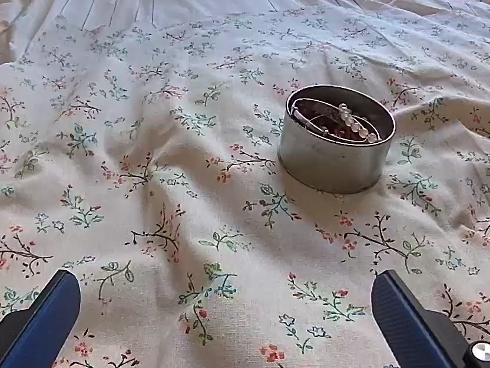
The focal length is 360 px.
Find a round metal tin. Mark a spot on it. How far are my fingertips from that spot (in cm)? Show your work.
Where the fingertips would meet: at (222, 267), depth ≈ 13.1 cm
Round metal tin: at (338, 148), depth ≈ 26.5 cm
Forward = object depth − fingertip depth = 26.5 − 13.1 = 13.4 cm
Right of the fingertips ≈ 8.8 cm
Down from the fingertips ≈ -5.3 cm
Straight-line distance = √(forward² + right² + down²) = √(13.4² + 8.8² + (-5.3)²) = 16.9 cm
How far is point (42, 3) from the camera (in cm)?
59.8
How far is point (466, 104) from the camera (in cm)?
31.5
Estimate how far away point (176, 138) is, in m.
0.32
